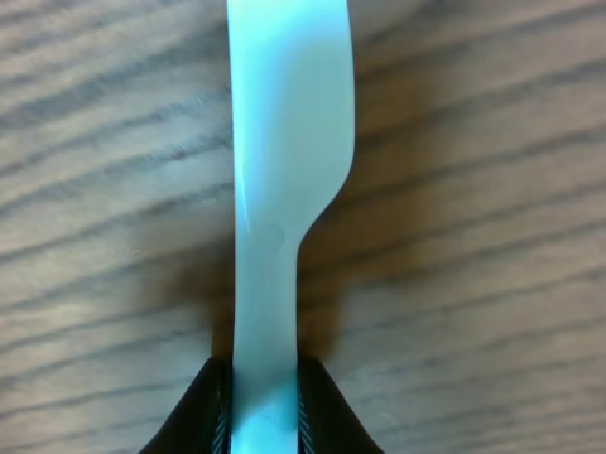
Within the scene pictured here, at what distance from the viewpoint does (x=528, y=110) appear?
0.264ft

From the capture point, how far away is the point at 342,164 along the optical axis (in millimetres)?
81

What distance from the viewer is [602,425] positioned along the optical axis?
106mm

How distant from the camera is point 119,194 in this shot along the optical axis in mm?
80

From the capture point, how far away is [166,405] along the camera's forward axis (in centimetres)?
9.8

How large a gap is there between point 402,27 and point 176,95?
0.140 ft

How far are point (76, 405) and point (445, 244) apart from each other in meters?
0.095

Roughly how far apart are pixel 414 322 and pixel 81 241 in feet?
0.246

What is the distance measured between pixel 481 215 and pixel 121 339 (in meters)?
0.083

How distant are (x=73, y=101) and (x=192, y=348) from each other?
0.059 m

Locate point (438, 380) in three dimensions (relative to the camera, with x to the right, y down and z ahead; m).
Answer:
(0.032, 0.036, 0.099)

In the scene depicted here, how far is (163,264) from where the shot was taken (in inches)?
3.38

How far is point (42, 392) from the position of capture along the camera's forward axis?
0.312 ft

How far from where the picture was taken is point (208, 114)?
0.077 m

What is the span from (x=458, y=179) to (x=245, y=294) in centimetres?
4.9

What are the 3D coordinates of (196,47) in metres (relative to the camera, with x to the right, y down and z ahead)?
(-0.019, -0.033, 0.073)

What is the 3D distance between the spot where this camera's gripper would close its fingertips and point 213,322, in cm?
1.7

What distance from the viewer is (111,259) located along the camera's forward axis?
8.5cm

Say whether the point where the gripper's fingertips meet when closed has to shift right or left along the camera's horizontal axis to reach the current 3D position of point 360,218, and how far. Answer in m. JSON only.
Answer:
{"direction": "right", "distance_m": 0.021}

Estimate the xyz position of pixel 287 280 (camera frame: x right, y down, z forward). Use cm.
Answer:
(-0.4, 1.1, 8.7)

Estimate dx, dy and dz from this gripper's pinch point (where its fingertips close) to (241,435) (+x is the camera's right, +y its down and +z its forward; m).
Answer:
(-0.004, 0.014, -0.001)
